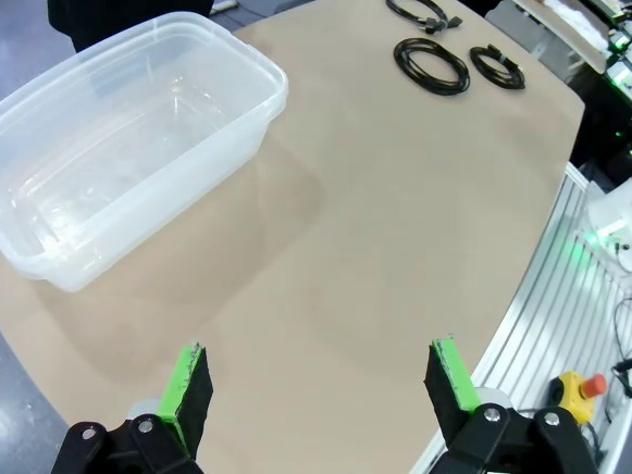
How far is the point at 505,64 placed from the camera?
774 millimetres

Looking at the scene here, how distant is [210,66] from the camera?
466 mm

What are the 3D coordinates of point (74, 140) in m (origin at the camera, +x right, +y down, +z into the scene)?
(-0.302, -0.121, 0.419)

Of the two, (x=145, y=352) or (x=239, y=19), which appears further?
(x=239, y=19)

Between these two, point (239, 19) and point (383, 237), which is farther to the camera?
point (239, 19)

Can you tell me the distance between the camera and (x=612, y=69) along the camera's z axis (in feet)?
4.849

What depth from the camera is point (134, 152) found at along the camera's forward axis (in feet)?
1.434

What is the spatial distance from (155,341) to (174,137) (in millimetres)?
251

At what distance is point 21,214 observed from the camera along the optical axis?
0.361 meters

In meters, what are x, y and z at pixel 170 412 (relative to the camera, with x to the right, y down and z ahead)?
(-0.041, 0.049, 0.097)

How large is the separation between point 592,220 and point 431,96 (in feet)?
1.813

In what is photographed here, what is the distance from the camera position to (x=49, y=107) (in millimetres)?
371

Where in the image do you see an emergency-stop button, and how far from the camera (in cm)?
(582, 388), 53.4 cm

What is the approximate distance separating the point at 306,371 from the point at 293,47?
510 millimetres

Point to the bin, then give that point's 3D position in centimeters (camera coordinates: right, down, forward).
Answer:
[264,84], at (-5.8, -17.3, 42.1)

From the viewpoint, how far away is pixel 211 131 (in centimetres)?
48.0

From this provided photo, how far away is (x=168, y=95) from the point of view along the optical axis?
1.603ft

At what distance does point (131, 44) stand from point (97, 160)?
0.157 meters

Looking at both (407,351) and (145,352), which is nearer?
(145,352)
